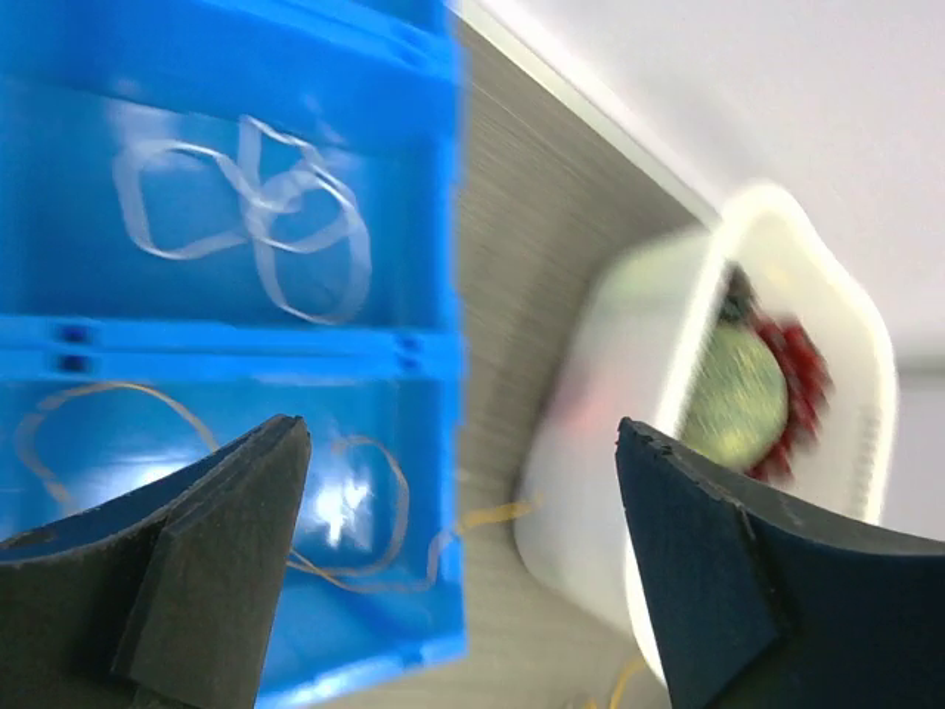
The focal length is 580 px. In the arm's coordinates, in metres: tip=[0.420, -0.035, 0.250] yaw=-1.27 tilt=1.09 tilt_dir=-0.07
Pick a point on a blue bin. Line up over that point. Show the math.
Blue bin: pixel (107, 442)
Going straight down, the gripper lands at: (240, 418)
Offset right in the picture ≈ -0.065 m
Offset up in the picture ≈ -0.011 m
Picture right, in the arm's axes = (cos(yaw), sin(yaw)) = (cos(-1.27), sin(-1.27)) = (0.296, -0.955)
Picture up, in the arm's axes = (-sin(yaw), cos(yaw)) = (0.955, 0.296)
Move = offset right × picture right + offset up × picture up = -0.065 × (0.296, -0.955) + (-0.011) × (0.955, 0.296) = (-0.030, 0.059) m
Target = tip + move = (0.420, -0.035) + (-0.030, 0.059) = (0.390, 0.024) m
Length of the move = √((-0.030)² + 0.059²) = 0.066 m
Already lined up (within 0.02 m)? 0.066 ≥ 0.02, so no
